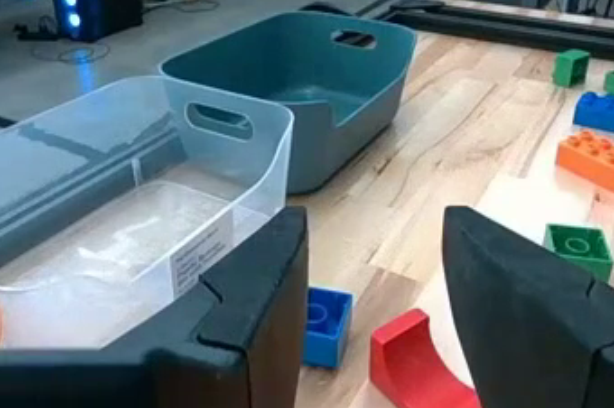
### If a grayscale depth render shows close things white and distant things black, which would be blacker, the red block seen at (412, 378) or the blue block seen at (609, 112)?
The blue block.

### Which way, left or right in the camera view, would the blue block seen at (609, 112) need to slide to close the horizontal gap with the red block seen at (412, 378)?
Left.

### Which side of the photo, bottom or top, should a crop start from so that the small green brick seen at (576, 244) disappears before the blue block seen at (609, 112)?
Bottom.

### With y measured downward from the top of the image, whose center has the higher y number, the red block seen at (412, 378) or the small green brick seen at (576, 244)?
The red block.

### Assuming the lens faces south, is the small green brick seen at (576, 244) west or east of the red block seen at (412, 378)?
West.

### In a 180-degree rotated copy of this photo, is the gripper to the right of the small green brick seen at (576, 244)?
Yes.

